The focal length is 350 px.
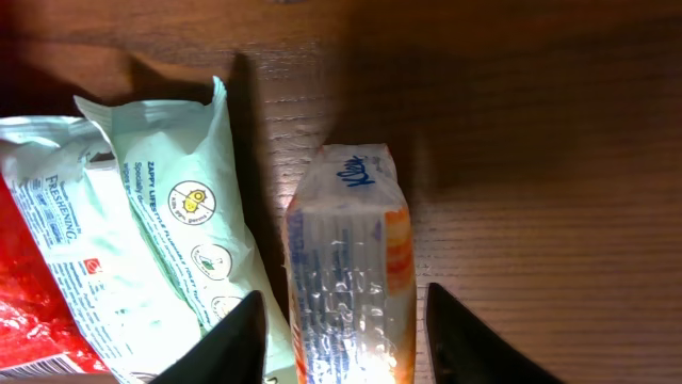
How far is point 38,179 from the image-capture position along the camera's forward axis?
0.338 feet

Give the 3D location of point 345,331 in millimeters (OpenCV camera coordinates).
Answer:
(2, 30, 74)

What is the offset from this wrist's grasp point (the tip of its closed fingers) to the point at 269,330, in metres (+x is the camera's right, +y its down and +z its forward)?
(-0.023, 0.013, 0.024)

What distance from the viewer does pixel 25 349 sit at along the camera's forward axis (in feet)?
0.41

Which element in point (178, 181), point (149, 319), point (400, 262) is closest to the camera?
point (400, 262)

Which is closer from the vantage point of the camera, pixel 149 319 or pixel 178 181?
pixel 178 181

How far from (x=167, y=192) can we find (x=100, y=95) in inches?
2.04

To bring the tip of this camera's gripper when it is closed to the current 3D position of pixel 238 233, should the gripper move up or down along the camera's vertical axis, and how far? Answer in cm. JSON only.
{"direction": "up", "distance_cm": 2.2}

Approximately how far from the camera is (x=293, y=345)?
0.267ft

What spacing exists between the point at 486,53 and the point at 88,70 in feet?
0.42

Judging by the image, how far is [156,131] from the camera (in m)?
0.10

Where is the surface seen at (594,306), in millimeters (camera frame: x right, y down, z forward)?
(95, 43, 127)

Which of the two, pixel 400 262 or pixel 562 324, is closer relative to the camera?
pixel 400 262

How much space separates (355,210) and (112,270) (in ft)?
0.29

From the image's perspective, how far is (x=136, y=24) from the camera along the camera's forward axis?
0.355 feet

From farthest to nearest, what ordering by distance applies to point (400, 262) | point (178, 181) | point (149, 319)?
1. point (149, 319)
2. point (178, 181)
3. point (400, 262)

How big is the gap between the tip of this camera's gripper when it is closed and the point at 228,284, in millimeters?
35

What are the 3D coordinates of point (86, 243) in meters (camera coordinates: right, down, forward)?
(-0.077, 0.016, 0.106)

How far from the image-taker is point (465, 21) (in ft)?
0.32

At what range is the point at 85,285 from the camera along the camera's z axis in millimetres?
110

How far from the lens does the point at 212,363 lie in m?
0.06

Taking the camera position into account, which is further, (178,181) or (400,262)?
(178,181)

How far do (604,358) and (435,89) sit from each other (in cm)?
12.6

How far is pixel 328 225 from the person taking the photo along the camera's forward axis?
67 millimetres

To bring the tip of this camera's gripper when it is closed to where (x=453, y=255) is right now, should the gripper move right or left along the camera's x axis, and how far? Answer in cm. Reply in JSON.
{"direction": "right", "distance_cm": 4.2}

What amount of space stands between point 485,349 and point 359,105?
0.251 feet

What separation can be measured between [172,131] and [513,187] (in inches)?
4.25
